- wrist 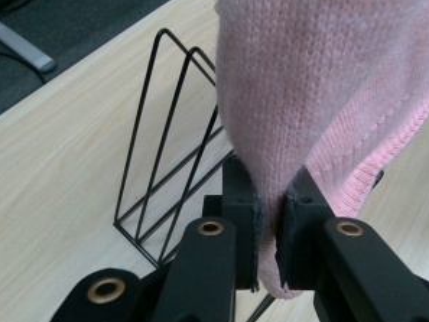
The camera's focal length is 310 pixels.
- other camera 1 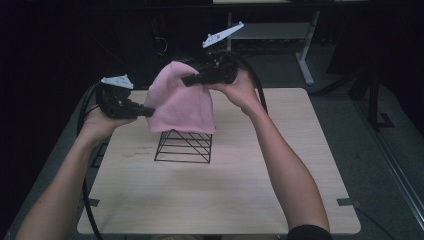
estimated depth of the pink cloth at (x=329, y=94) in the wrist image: 0.076 meters
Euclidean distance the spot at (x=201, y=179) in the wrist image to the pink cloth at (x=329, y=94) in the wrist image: 0.271 meters
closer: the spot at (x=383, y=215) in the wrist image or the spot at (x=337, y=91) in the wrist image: The spot at (x=337, y=91) in the wrist image
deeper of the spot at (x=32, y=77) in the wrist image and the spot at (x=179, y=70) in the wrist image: The spot at (x=32, y=77) in the wrist image
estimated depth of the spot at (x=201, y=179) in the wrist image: 0.341 meters
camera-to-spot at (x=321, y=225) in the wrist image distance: 0.080 meters
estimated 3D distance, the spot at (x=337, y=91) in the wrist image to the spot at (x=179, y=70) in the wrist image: 0.374 meters
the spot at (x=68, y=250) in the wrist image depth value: 0.308 meters
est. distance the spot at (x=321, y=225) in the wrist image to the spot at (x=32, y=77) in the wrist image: 1.522 meters
